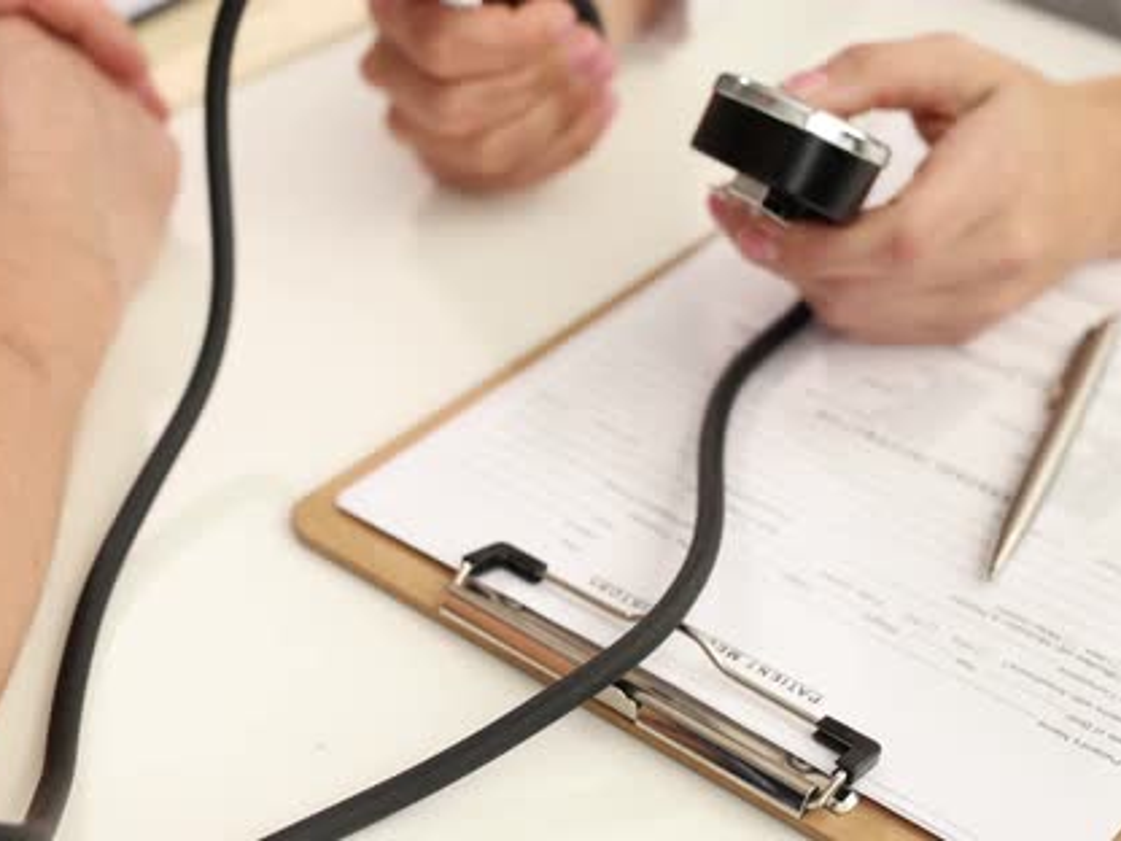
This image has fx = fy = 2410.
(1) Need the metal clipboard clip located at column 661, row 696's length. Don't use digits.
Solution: five inches
